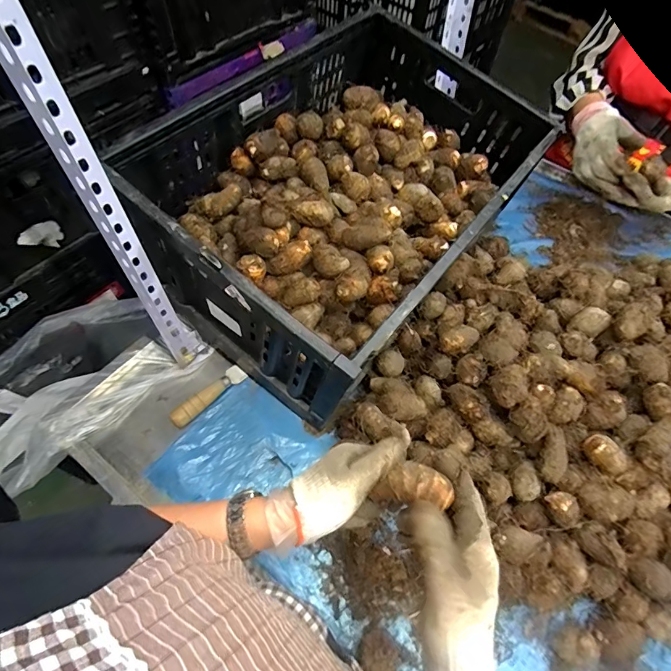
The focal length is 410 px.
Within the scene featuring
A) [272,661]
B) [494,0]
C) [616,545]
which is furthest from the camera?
[494,0]

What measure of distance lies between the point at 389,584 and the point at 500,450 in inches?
9.03

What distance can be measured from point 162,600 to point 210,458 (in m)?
0.35

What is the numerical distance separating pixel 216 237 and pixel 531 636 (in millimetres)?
677

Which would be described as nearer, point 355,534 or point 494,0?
point 355,534

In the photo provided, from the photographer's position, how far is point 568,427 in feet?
1.81

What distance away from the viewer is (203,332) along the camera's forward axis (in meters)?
0.66

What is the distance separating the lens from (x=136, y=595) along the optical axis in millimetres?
228

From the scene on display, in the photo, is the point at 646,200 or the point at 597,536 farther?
the point at 646,200

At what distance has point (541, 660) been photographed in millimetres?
473

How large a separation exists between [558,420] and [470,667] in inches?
14.21

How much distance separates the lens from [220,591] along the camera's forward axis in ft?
0.87

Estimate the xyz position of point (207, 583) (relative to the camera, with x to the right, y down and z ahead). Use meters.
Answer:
(-0.084, 0.163, 0.264)

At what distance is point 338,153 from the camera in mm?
662

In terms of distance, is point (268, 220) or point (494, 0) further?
point (494, 0)

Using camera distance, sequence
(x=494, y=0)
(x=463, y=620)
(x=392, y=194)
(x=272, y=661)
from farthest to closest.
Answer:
1. (x=494, y=0)
2. (x=392, y=194)
3. (x=463, y=620)
4. (x=272, y=661)

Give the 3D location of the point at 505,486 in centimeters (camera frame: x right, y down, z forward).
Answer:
(21.8, 19.5, 52.4)

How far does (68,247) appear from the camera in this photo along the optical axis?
0.77 m

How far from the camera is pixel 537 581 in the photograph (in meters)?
0.48

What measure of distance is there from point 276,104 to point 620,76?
0.66 m

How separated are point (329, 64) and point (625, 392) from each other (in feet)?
2.30

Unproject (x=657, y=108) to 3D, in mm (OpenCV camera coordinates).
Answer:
(597, -421, 775)

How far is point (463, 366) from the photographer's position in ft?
1.94
